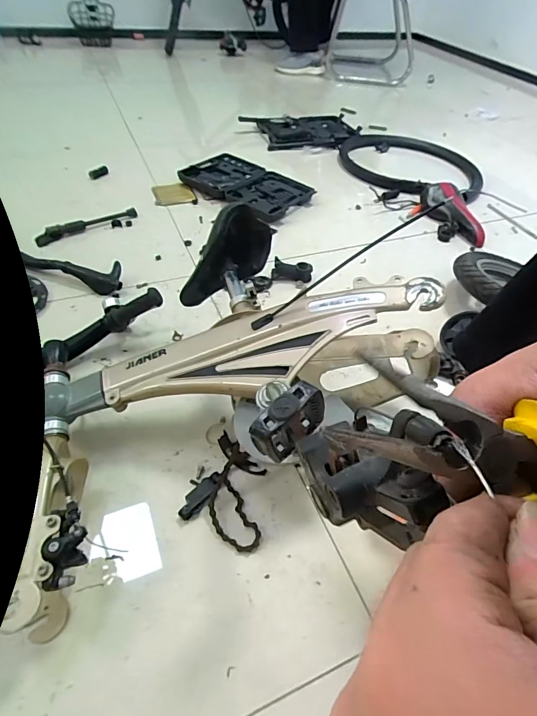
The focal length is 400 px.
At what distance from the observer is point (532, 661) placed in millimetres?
67

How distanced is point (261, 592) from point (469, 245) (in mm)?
1063

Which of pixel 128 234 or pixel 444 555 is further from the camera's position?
pixel 128 234

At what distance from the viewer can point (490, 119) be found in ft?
7.01

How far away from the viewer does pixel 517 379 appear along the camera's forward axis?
14.2 centimetres

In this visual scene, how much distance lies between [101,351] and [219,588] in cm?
48.6

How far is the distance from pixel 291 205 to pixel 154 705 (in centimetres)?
117.5

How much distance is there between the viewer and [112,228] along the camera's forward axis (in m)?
1.08

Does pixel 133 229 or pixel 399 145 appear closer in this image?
pixel 133 229

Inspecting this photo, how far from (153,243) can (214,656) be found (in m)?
0.89

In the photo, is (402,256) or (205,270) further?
(402,256)

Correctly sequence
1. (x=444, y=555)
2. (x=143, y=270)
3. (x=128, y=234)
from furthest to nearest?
1. (x=128, y=234)
2. (x=143, y=270)
3. (x=444, y=555)

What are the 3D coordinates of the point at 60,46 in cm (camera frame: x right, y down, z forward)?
(-113.0, -169.0, 218.0)

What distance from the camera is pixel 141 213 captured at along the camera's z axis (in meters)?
1.16

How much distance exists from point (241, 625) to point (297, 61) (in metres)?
2.83

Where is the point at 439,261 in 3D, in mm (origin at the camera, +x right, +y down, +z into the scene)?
(486, -276, 1141)

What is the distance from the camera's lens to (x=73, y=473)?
0.56 meters

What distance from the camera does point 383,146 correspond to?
1650 mm

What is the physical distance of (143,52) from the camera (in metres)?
2.27

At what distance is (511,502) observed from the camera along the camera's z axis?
0.384 feet

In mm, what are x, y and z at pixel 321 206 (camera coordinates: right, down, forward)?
(167, -481, 1274)

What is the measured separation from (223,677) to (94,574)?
0.681 feet

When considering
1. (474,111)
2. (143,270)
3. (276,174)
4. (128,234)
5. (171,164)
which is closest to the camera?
(143,270)
